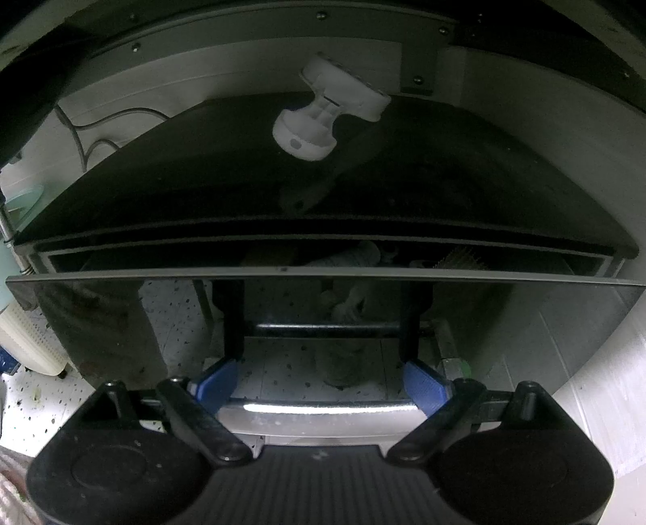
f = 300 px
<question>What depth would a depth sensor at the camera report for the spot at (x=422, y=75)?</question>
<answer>39.7 cm.</answer>
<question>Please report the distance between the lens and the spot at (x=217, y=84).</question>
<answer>44.2 cm.</answer>
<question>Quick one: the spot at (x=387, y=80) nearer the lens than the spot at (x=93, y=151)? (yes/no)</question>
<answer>Yes.</answer>
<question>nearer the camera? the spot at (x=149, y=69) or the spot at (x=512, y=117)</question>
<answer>The spot at (x=512, y=117).</answer>
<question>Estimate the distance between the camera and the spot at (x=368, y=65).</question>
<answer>40.8 cm.</answer>
